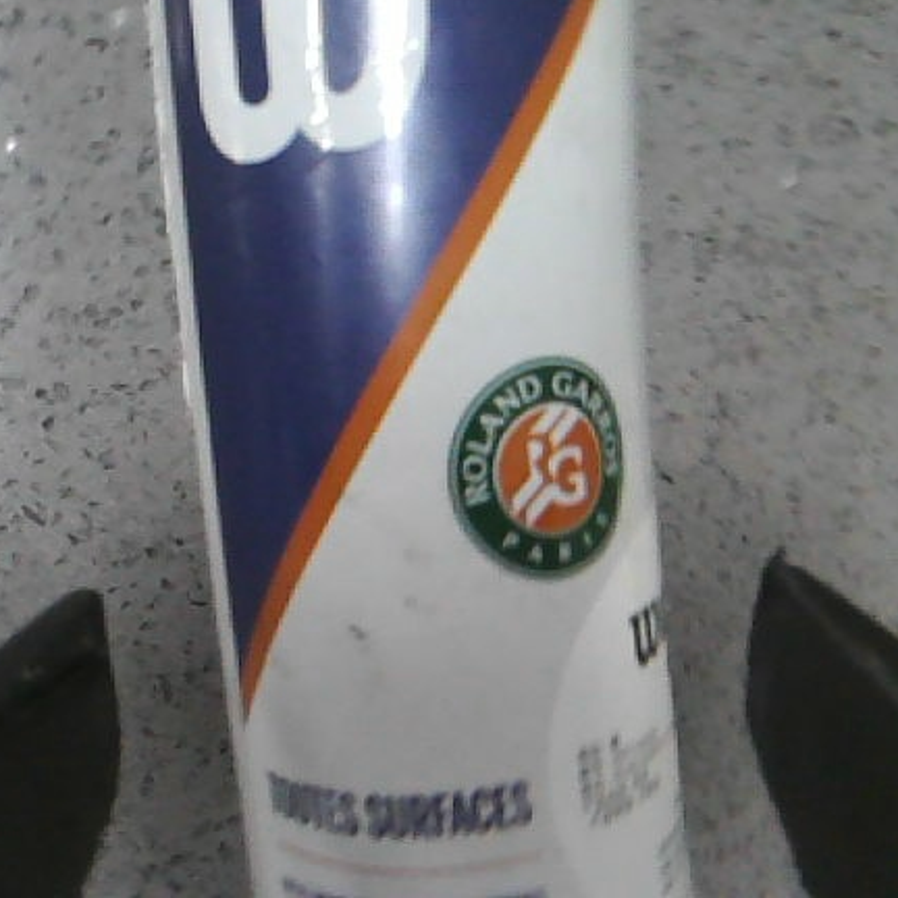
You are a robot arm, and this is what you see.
The distance from the gripper fingertips to the can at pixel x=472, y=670 is what in meters? Return JSON. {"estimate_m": 0.026}
